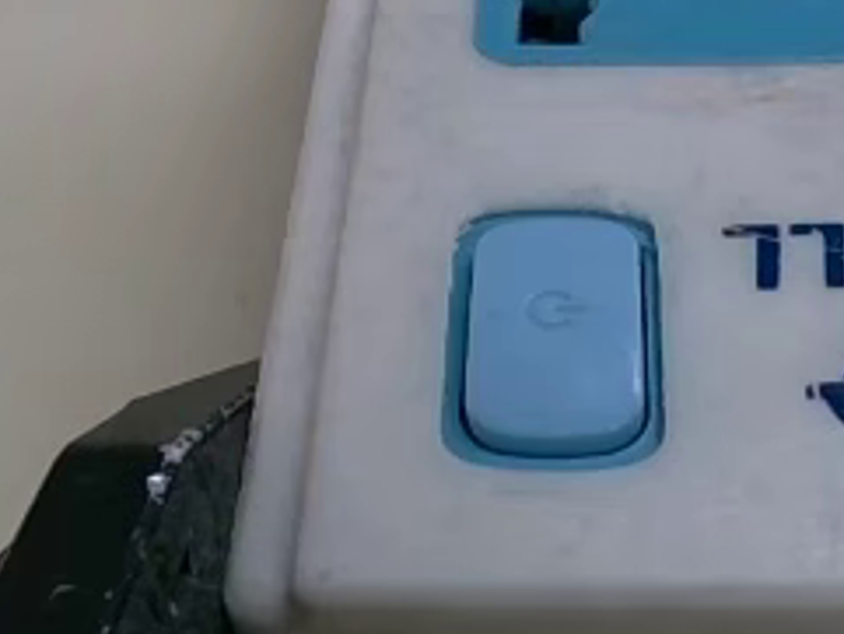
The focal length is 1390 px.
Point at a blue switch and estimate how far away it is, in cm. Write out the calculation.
Position in the image: (558, 285)
Endpoints: (457, 339), (653, 339)
Size in pixels = 653 - 457 = 196 px
True size: about 1.1 cm
Depth = focal length * true size / size in pixels = 1390 * 1.1 / 196 = 7.8 cm
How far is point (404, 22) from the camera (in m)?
0.101
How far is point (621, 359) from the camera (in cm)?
8.0
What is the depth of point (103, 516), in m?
0.069
